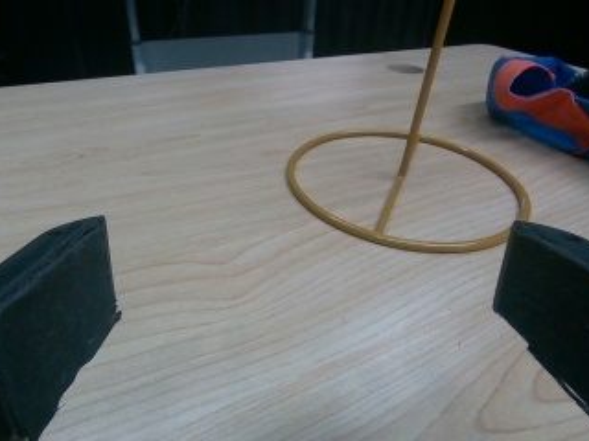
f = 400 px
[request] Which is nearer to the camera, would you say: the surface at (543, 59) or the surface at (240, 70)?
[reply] the surface at (543, 59)
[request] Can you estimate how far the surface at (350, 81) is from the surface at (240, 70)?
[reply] 139 millimeters
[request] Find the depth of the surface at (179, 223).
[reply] 231 millimeters
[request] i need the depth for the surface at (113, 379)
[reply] 147 millimeters
